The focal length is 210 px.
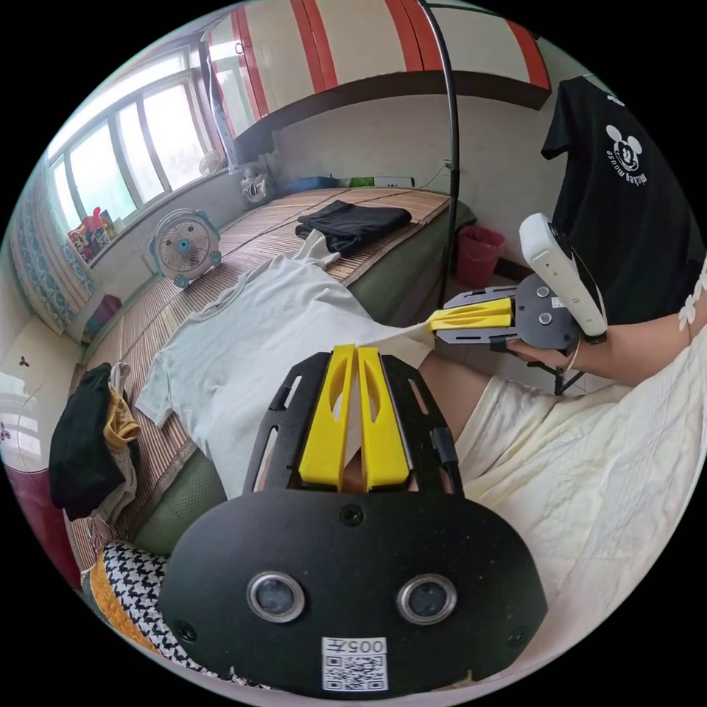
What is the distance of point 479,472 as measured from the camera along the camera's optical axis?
0.217 metres

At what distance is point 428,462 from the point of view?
0.066m

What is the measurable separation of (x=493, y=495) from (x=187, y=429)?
22.37 inches

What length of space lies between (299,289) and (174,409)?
1.563 ft

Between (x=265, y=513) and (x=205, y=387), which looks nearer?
(x=265, y=513)

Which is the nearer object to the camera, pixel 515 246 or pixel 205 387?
pixel 205 387

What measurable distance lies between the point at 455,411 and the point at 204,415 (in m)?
0.497

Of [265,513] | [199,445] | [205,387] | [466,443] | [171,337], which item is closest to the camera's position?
[265,513]

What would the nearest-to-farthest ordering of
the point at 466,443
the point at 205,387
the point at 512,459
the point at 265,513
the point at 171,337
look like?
the point at 265,513 < the point at 512,459 < the point at 466,443 < the point at 205,387 < the point at 171,337

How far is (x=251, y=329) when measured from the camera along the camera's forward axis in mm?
516

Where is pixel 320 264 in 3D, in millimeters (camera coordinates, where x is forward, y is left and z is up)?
(616, 115, 297)

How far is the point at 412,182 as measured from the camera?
122.1 cm

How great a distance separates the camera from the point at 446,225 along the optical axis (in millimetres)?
825

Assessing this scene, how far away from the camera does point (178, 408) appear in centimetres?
39.2

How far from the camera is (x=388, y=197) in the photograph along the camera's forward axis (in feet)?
3.292

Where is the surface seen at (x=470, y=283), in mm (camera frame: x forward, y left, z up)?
(1311, -823, 535)

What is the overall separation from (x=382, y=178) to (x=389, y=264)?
53.07 inches

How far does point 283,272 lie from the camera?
65.6 cm

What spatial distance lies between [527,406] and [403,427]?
11.61 inches

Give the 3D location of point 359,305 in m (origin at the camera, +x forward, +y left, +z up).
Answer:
(0.542, -0.008, 0.141)

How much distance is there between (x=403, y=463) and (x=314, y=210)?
1.361 m

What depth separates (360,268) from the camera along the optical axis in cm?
59.8

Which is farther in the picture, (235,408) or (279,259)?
(279,259)
